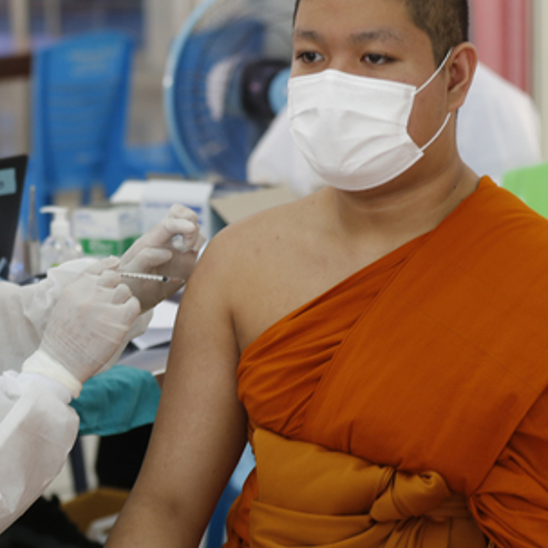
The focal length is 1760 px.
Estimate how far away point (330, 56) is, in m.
1.619
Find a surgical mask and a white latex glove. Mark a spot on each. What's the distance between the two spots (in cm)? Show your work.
Surgical mask: at (355, 127), depth: about 160.3 cm
White latex glove: at (85, 326), depth: about 166.8 cm
Gap across the image: about 30.7 cm
Depth gap = 166.8 - 160.3 = 6.5 cm
Total distance = sqrt(gap across the image^2 + depth gap^2) = sqrt(30.7^2 + 6.5^2) = 31.4 cm
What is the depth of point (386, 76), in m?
1.597
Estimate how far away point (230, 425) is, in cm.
169.8
